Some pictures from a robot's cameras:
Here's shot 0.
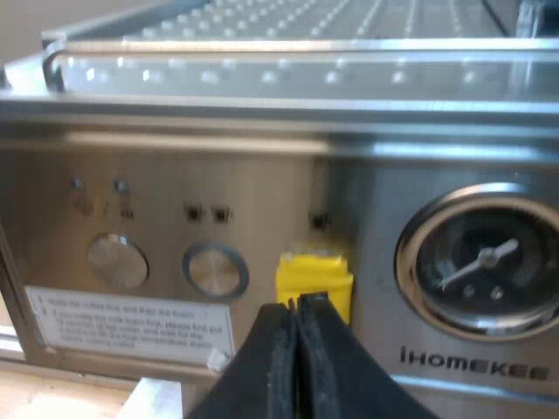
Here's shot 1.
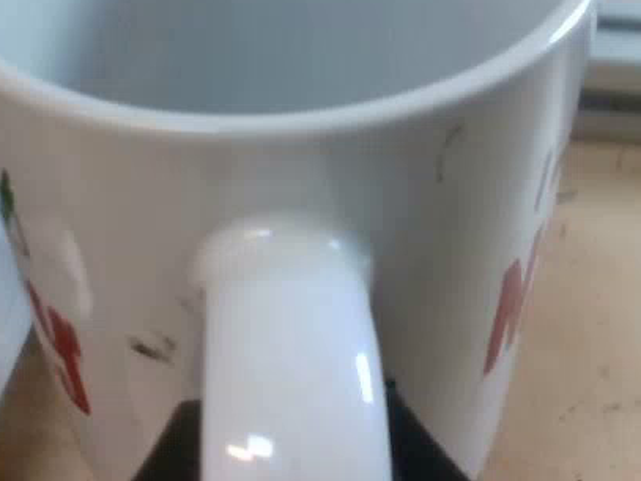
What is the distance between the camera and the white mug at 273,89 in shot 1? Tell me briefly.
About 0.186 m from the camera.
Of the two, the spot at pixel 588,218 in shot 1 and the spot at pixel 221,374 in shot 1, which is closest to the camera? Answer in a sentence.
The spot at pixel 221,374 in shot 1 is closer to the camera.
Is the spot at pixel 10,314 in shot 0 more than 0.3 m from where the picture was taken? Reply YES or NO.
NO.
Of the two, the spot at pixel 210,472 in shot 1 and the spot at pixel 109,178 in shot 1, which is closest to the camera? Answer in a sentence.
The spot at pixel 210,472 in shot 1 sits closer.
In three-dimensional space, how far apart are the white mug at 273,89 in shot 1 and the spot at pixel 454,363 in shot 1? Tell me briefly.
Roughly 0.068 m in a straight line.
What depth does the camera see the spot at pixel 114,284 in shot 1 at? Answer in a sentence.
I'd estimate 0.120 m.
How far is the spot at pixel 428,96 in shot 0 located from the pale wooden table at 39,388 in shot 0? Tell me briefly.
About 0.485 m, straight-line.
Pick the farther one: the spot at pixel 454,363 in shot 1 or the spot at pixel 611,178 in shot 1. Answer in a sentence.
The spot at pixel 611,178 in shot 1 is the more distant one.
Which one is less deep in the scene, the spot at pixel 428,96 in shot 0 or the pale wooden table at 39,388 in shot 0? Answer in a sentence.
The nearer one is the spot at pixel 428,96 in shot 0.
